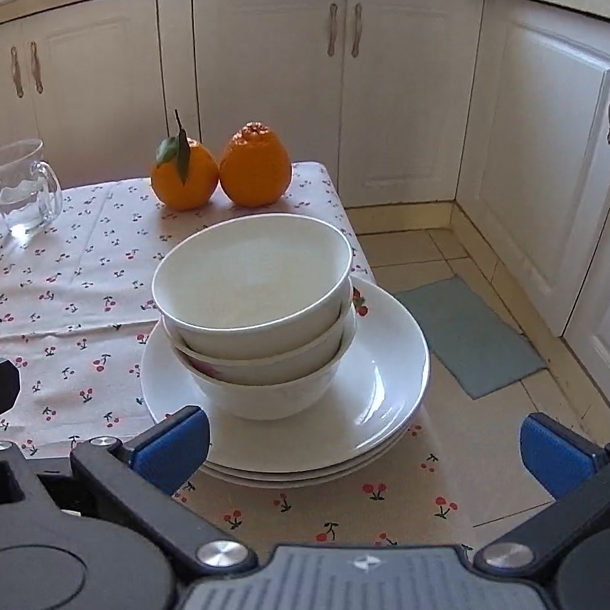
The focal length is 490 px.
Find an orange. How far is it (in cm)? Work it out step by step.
Position in the image: (254, 162)
Opposite edges: (225, 193), (282, 145)
Size in pixels = sqrt((282 - 225)^2 + (193 - 145)^2) = 75 px
True size: about 8.1 cm
Depth = focal length * true size / size in pixels = 490 * 8.1 / 75 = 52.9 cm
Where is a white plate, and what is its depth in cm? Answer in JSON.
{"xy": [377, 388], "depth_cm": 31.6}
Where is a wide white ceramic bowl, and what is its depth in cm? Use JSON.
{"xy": [258, 285], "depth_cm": 28.0}
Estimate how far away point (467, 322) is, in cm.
121.6
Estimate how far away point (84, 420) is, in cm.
29.0
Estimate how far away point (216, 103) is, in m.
1.12
